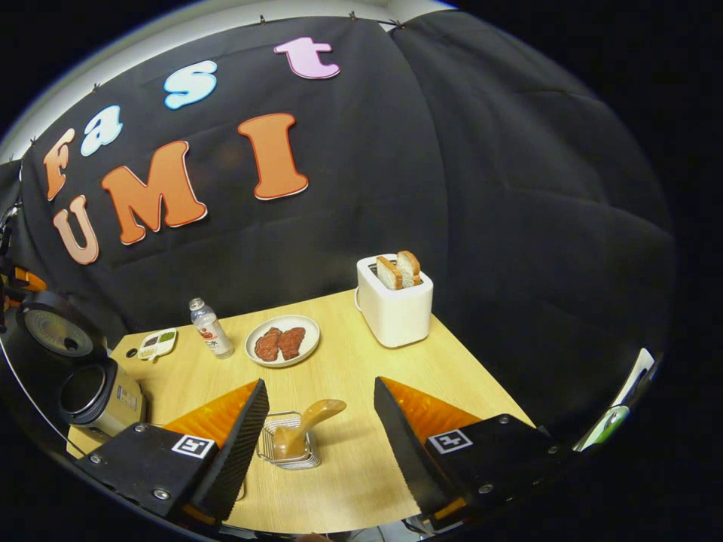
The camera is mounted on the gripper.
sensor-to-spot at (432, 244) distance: 876 mm
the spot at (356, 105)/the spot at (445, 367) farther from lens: The spot at (356, 105)
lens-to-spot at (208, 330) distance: 480 mm
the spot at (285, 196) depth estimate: 648 mm
